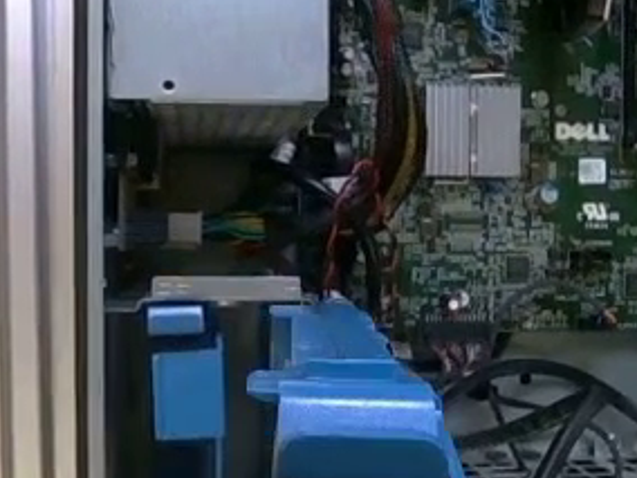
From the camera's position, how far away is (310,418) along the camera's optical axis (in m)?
0.113

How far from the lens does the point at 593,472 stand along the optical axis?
40.9 cm

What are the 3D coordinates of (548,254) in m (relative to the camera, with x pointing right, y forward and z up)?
(0.106, 0.419, -0.007)

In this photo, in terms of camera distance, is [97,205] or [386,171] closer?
[97,205]

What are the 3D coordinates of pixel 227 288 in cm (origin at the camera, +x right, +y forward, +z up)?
(-2.7, 26.2, -1.5)

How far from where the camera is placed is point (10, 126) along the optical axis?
40.2 centimetres

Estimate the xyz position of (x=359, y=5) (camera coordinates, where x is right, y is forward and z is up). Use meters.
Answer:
(0.015, 0.338, 0.088)

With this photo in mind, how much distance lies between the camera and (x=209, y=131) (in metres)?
0.322

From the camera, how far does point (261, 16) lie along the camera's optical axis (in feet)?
0.830

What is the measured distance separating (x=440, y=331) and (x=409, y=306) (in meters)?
0.018

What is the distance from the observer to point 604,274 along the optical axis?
1.393 feet

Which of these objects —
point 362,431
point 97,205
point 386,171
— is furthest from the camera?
point 386,171

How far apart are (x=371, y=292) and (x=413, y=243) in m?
0.033

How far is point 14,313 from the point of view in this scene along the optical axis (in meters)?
0.401

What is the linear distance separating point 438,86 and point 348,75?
0.132ft

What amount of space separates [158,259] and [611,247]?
0.224 metres

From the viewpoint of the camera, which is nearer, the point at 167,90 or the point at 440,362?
the point at 167,90

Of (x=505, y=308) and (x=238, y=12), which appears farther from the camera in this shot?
(x=505, y=308)

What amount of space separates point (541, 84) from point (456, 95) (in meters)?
0.044

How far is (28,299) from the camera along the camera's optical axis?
1.318 feet

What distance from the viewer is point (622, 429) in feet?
1.423

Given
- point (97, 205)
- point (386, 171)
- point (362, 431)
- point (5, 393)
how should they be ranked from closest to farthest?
point (362, 431) → point (97, 205) → point (386, 171) → point (5, 393)

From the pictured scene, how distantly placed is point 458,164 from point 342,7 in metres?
0.087
